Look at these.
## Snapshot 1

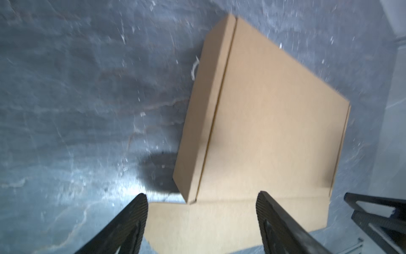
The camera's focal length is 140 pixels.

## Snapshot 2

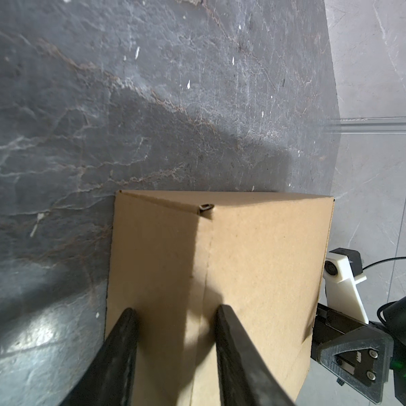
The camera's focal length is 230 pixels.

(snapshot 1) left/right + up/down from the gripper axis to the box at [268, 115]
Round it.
right 3 inches, up 1 inch
